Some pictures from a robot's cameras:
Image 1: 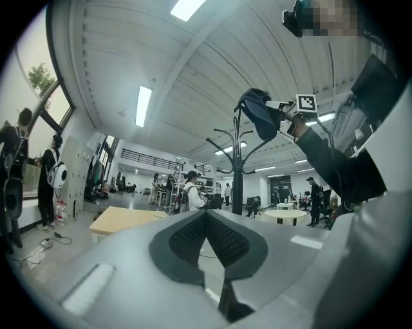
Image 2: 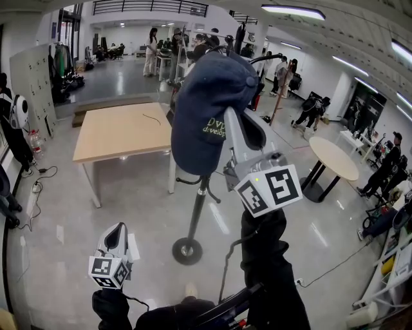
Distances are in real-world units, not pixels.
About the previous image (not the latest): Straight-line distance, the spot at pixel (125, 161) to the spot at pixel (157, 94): 4.05 m.
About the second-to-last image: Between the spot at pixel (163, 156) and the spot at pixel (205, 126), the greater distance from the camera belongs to the spot at pixel (163, 156).
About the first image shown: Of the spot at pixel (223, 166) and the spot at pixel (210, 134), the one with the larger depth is the spot at pixel (223, 166).
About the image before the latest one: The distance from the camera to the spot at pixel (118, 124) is 2.31 m.
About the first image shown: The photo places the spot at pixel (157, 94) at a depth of 1.52 m.
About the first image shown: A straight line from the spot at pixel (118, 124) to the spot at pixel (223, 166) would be 4.62 m long.
